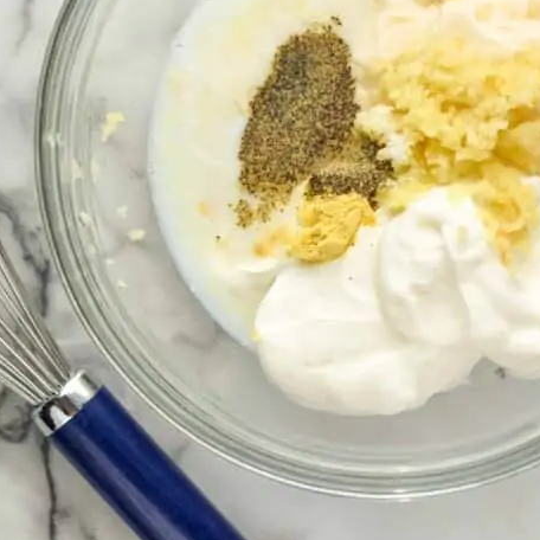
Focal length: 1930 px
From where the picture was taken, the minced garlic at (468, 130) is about 61 cm away.
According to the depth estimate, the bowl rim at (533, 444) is 63 cm from the camera.
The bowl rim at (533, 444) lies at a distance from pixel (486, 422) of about 3 cm.
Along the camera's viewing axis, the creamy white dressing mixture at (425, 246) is 60 cm out.
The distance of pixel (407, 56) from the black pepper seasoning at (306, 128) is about 4 cm.
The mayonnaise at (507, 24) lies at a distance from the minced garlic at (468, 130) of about 4 cm.
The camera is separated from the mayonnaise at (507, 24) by 62 cm.
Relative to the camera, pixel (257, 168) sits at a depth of 63 cm.
